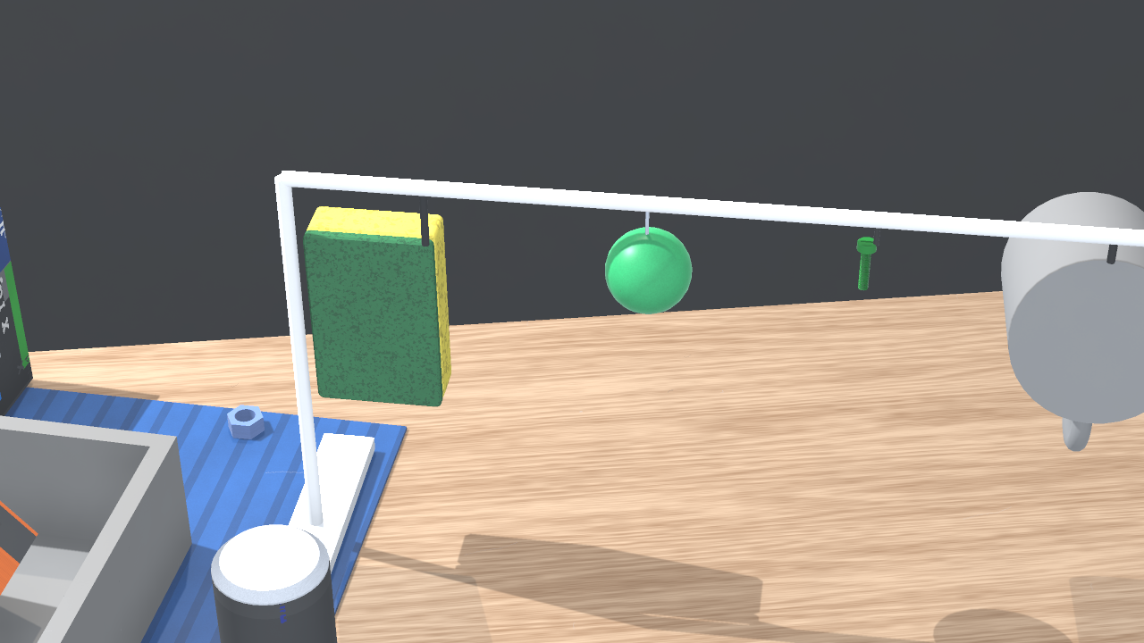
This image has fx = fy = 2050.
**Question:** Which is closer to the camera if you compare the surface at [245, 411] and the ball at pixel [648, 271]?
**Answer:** the ball at pixel [648, 271]

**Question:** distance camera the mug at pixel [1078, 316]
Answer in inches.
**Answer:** 38.5 inches

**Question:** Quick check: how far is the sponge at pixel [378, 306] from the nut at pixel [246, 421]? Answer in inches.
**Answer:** 8.0 inches

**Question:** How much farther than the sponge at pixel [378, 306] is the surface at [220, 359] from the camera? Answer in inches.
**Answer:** 9.5 inches

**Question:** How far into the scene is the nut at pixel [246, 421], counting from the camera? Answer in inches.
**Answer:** 47.5 inches

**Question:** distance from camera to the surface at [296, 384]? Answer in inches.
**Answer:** 42.2 inches

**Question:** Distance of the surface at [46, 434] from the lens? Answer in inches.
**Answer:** 43.0 inches

